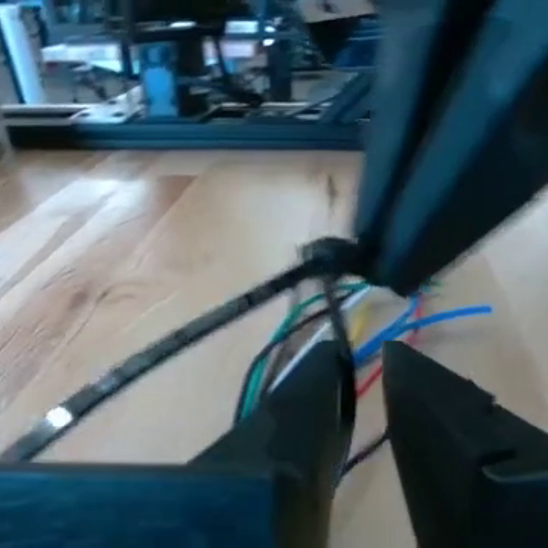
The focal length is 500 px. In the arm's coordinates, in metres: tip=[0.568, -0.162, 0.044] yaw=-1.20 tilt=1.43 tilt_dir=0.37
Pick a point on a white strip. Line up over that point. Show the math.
White strip: at (355, 299)
Going straight down, the gripper lands at: (358, 364)
Gap right in the image ≈ 0.009 m
Gap up in the image ≈ 0.100 m
Image right, in the arm's axes = (cos(yaw), sin(yaw)) = (cos(-1.20), sin(-1.20)) = (0.362, -0.932)
Image up, in the arm's axes = (-sin(yaw), cos(yaw)) = (0.932, 0.362)
Move = gap right × image right + gap up × image up = 0.009 × (0.362, -0.932) + 0.100 × (0.932, 0.362) = (0.096, 0.028) m
Target = tip + move = (0.568, -0.162) + (0.096, 0.028) = (0.664, -0.134) m
Length of the move = √(0.096² + 0.028²) = 0.100 m
Lined up already (within 0.02 m)? 0.100 ≥ 0.02, so no
